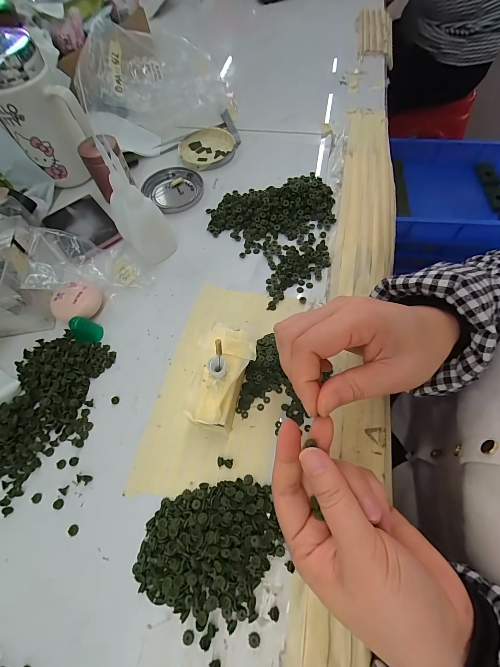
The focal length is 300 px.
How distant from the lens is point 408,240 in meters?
0.82

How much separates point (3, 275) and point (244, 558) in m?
0.30

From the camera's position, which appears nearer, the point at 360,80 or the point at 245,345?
the point at 245,345

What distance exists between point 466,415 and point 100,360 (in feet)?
1.04

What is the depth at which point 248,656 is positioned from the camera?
0.18 metres

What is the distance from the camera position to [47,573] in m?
0.21

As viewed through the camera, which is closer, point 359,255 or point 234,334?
point 234,334

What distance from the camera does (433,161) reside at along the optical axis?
0.92 metres

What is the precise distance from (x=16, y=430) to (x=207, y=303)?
199mm

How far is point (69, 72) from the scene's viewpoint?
418 mm

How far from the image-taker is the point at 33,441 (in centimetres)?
24.8

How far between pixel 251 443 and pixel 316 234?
0.24 meters

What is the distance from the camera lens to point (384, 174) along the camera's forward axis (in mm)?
374

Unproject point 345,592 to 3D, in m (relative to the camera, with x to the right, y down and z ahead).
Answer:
(0.048, 0.131, 0.149)

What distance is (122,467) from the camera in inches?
9.42

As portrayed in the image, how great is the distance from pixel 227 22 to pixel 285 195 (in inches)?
32.24

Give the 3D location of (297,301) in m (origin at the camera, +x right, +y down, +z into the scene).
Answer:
(0.048, -0.033, 0.299)

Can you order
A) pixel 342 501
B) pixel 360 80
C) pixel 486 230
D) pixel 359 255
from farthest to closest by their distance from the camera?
pixel 486 230 → pixel 360 80 → pixel 359 255 → pixel 342 501

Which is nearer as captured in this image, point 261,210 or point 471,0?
point 261,210

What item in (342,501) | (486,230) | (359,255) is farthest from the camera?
(486,230)

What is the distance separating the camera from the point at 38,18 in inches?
15.45

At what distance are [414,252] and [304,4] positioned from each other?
684 millimetres

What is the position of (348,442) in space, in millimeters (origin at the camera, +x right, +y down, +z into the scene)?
(79, 87, 237)
